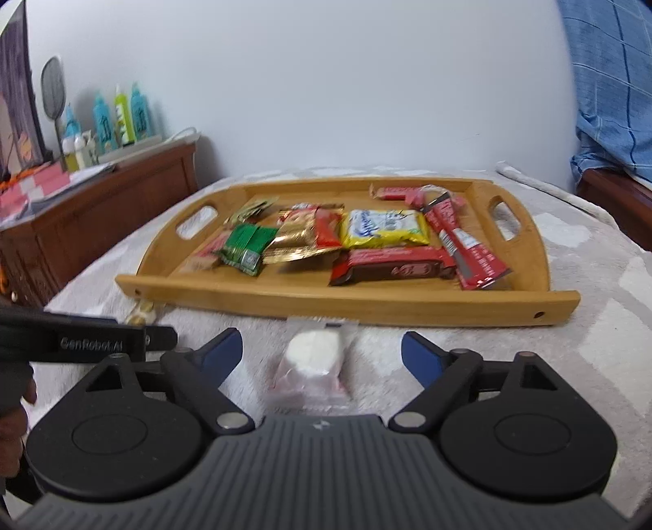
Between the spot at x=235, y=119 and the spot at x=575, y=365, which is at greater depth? The spot at x=235, y=119.
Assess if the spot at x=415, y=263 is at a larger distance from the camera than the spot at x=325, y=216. No.
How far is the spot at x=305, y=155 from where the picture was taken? 71.3 centimetres.
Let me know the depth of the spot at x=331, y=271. 24.4 centimetres.
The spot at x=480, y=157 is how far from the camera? 60.0 centimetres.
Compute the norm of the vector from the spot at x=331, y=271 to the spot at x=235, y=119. 64.0 centimetres.
